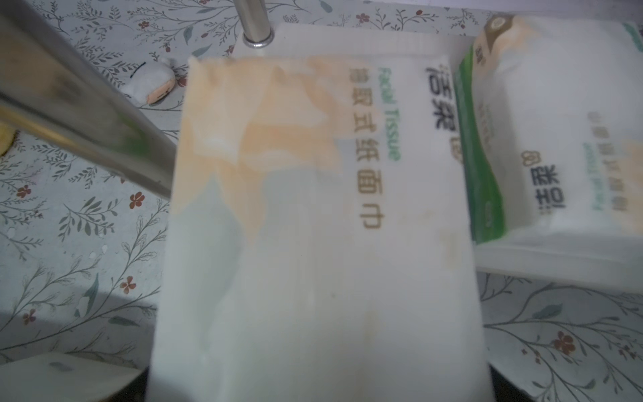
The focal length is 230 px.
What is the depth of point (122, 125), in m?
0.086
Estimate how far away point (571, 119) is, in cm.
11.3
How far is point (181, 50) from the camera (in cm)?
31.0
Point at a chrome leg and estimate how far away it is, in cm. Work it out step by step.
Position in the image: (254, 20)
Opposite edges: (242, 25), (268, 18)
Apparent size = sqrt((268 - 242)**2 + (25 - 18)**2) = 27 px
Actual size ~ 2.5 cm
Distance from the camera = focal length * actual size / apparent size = 230 * 2.5 / 27 = 21.3 cm
